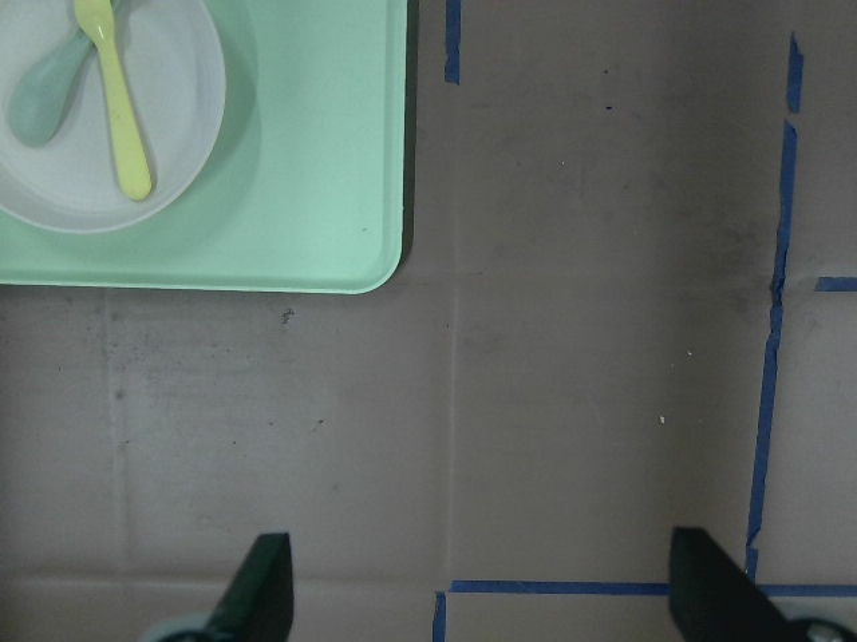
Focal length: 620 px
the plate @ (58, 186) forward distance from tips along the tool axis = 284 millimetres
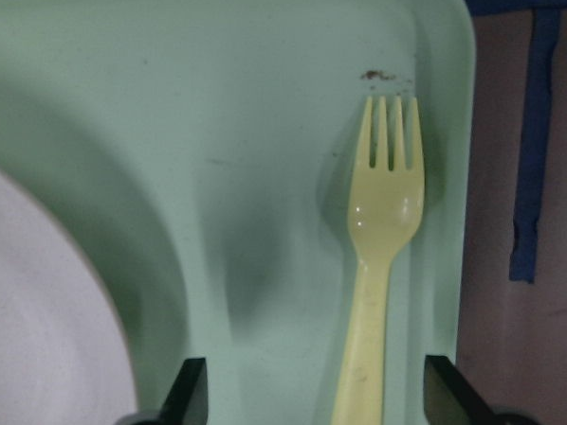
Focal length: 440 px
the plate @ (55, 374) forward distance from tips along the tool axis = 6 millimetres
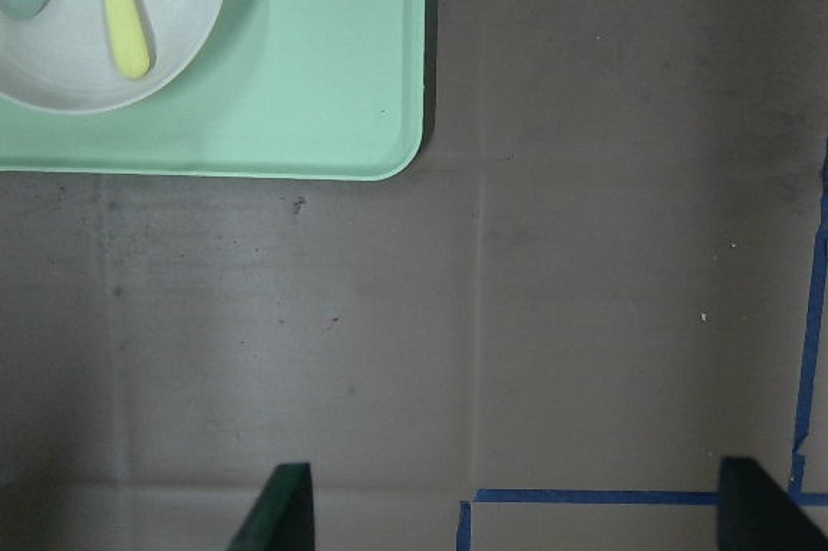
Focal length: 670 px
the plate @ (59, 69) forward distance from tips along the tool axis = 278 millimetres
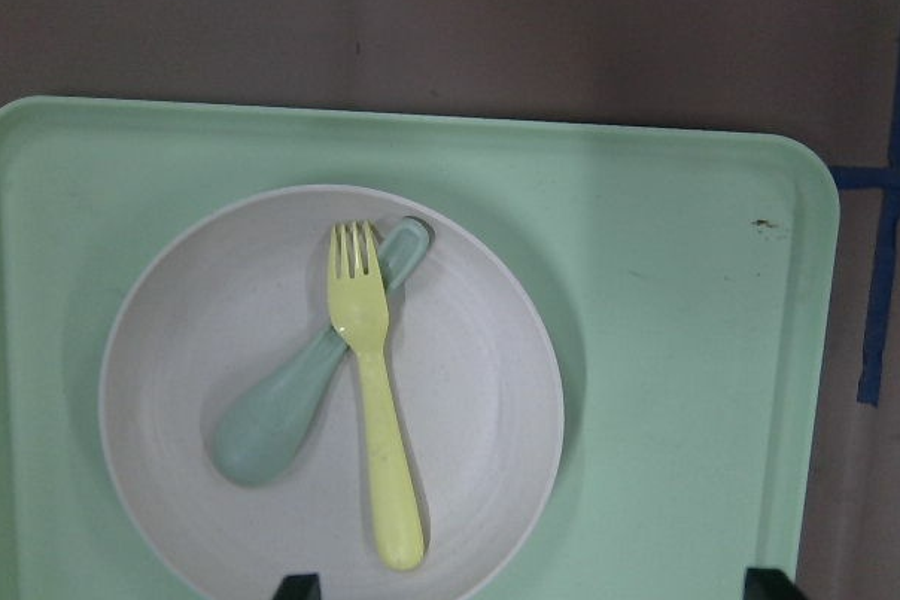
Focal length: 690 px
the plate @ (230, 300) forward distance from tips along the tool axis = 155 millimetres
